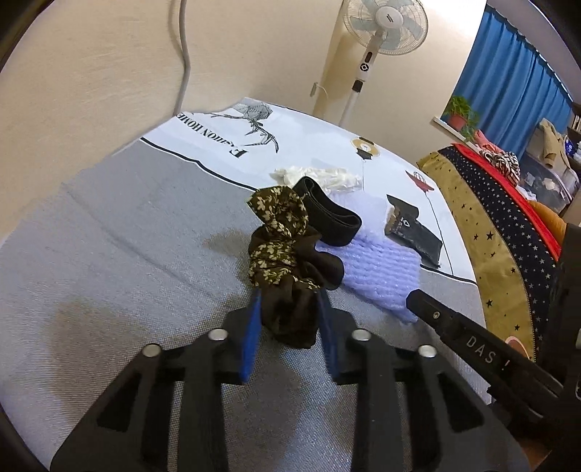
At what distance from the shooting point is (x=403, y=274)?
0.613ft

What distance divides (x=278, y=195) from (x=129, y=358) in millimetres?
137

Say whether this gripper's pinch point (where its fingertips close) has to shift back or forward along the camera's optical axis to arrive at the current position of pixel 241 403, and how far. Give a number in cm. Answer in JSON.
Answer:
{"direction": "back", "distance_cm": 3.6}

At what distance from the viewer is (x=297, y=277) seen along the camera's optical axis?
0.134 metres

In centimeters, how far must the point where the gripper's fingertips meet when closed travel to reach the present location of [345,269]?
6.1

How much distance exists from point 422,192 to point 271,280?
0.364 metres

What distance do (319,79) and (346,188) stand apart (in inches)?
45.69

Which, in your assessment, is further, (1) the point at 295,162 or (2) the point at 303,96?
(2) the point at 303,96

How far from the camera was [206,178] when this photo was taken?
0.213 meters

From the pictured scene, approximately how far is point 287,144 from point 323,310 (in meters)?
0.294

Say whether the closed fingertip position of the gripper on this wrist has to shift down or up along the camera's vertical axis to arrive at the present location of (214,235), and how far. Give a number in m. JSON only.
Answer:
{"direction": "up", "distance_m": 0.037}

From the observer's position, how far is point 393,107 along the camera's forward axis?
1146 millimetres

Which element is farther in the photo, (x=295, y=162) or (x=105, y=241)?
(x=295, y=162)

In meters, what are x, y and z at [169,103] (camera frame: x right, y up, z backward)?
(-0.170, 0.188, -0.238)

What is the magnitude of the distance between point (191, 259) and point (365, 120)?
1.467 m

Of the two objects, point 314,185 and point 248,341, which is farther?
point 314,185

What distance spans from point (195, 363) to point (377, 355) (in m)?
0.063

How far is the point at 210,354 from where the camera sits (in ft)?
0.226

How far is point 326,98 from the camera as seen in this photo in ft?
4.067

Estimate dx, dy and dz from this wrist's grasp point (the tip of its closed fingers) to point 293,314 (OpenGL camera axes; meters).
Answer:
(0.002, -0.007, 0.014)

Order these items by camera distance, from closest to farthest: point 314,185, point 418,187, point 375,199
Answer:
point 314,185 < point 375,199 < point 418,187

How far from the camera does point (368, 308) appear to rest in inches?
6.35

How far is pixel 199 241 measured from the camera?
0.520ft

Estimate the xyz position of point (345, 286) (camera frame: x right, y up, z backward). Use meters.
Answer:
(0.044, -0.039, -0.171)

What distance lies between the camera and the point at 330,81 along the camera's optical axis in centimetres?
115.4

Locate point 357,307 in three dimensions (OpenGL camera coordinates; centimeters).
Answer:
(5.1, -5.3, -16.0)

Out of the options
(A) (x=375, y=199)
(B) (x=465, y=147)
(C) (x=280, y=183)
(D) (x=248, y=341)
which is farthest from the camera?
(B) (x=465, y=147)
